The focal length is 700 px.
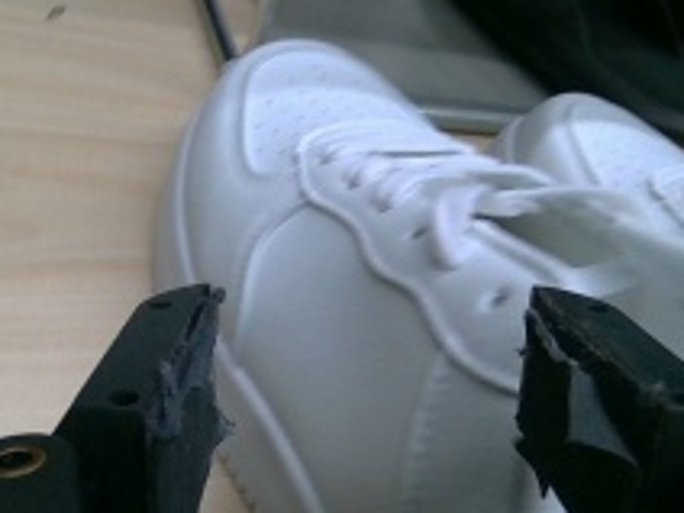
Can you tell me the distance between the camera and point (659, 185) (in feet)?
0.80

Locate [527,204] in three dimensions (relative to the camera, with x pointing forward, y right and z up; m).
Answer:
(0.158, 0.041, 0.011)

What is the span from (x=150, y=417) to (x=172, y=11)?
12.93 inches

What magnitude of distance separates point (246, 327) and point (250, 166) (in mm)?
50

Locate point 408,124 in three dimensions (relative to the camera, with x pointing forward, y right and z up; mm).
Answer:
(222, 20, 41)

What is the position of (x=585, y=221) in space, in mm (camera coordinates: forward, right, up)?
(159, 54, 8)

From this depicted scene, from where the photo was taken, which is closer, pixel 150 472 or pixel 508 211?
pixel 150 472

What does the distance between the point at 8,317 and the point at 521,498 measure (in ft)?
0.54

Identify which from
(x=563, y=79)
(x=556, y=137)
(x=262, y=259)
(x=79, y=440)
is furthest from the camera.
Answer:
(x=563, y=79)

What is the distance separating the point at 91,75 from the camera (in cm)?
30.1

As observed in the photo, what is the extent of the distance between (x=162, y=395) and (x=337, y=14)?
356mm

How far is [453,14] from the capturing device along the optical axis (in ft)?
1.48

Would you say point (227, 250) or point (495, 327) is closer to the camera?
point (495, 327)

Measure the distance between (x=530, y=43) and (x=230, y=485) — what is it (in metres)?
0.32

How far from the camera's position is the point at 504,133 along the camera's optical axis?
304 mm

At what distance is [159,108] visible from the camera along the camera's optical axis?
0.30 metres

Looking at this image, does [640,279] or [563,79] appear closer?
[640,279]

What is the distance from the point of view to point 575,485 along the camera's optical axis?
8.6cm

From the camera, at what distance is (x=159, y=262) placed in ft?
0.73

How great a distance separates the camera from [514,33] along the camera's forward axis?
1.388 feet

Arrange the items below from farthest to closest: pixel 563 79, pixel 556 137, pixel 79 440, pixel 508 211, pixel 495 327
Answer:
pixel 563 79, pixel 556 137, pixel 508 211, pixel 495 327, pixel 79 440

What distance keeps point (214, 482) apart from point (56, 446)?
0.13m

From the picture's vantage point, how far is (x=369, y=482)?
14.2 centimetres
